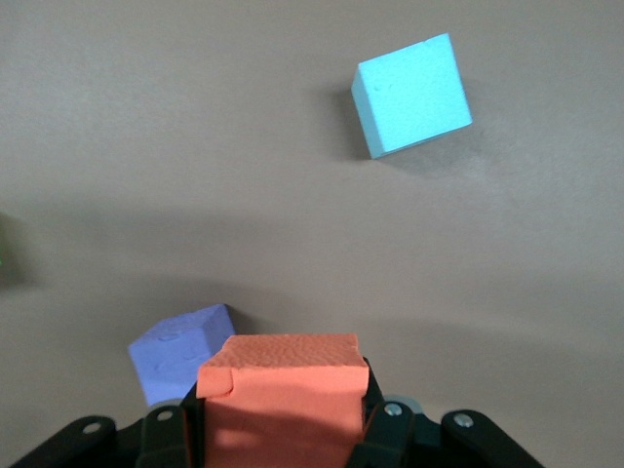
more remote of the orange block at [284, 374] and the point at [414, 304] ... point at [414, 304]
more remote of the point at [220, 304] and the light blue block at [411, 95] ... point at [220, 304]
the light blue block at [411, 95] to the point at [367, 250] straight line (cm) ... 13
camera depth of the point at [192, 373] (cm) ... 27
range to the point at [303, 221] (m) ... 0.31
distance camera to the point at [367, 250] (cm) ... 31
